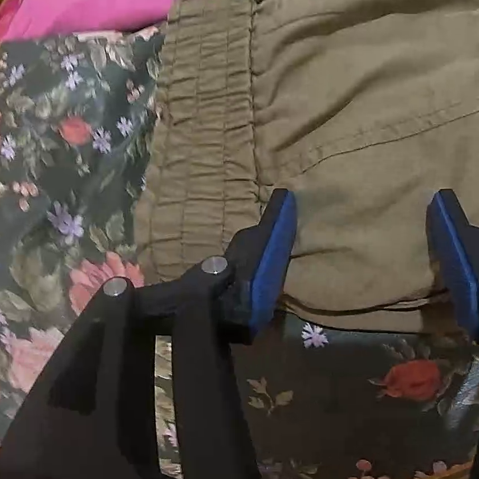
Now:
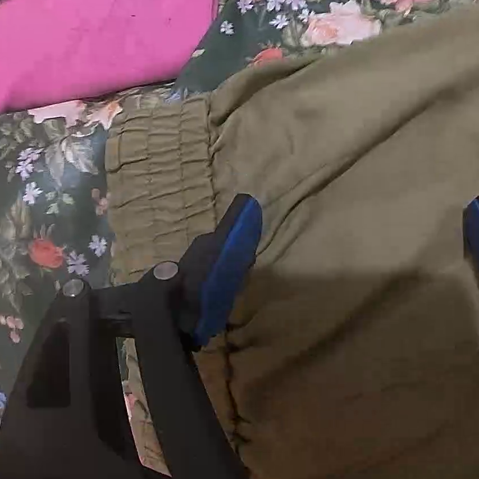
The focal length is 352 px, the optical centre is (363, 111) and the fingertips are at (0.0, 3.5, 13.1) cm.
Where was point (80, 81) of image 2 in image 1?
[121, 14]
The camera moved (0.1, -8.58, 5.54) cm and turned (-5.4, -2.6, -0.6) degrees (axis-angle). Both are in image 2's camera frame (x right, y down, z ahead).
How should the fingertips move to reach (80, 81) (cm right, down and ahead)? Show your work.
Match in image 1: (121, 14)
Lens distortion: too large to triangulate
Depth ≈ 18.2 cm
Right of the camera ≈ -19.5 cm
Down from the camera ≈ -2.0 cm
From the fingertips = (right, down, depth) - fingertips = (-19.5, -2.0, 18.2) - (0.0, 3.5, 13.1) = (-19.5, -5.5, 5.1) cm
If I closed now, would that point be between the fingertips? no
